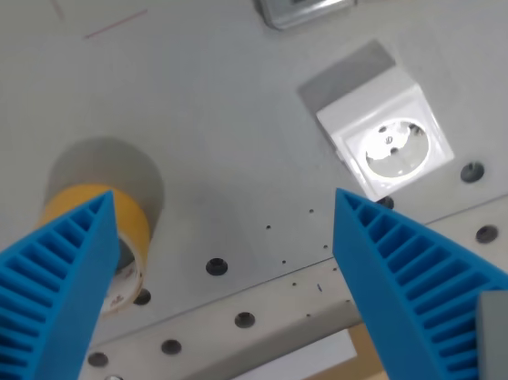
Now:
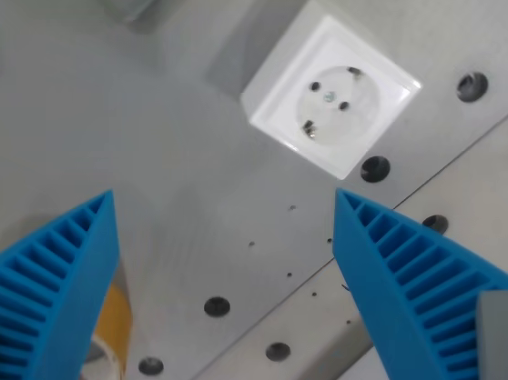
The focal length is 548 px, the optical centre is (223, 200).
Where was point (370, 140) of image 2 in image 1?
[402, 182]
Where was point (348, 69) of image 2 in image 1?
[410, 126]
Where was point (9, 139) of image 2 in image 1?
[128, 72]
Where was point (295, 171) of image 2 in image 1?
[326, 184]
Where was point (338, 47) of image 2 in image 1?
[416, 109]
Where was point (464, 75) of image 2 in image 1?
[470, 161]
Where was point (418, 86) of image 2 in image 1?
[452, 157]
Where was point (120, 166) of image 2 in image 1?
[201, 128]
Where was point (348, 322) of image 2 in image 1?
[308, 315]
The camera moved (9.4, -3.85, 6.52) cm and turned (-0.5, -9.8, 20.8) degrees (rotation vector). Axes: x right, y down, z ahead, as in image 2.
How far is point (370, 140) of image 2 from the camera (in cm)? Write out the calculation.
In image 1: (402, 182)
Lens distortion: small
Corrected for the turn = (402, 182) rotated by (0.5, 9.8, -20.8) degrees = (490, 91)
Parallax in x = 490 - 370 = 120 px
Pixels from centre = 490 - 223 = 267 px
Depth = (focal length * move right - pixels from centre * move ahead) / parallax = (548 * 9.4 - 267 * 6.52) / 120 = (5151.2 - 1740.84) / 120 = 3410.36 / 120 = 28.4 cm
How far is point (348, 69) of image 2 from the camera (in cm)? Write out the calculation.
In image 1: (410, 126)
Lens distortion: small
Corrected for the turn = (410, 126) rotated by (0.5, 9.8, -20.8) degrees = (477, 32)
Parallax in x = 477 - 348 = 129 px
Pixels from centre = 477 - 223 = 254 px
Depth = (focal length * move right - pixels from centre * move ahead) / parallax = (548 * 9.4 - 254 * 6.52) / 129 = (5151.2 - 1656.08) / 129 = 3495.12 / 129 = 27.1 cm
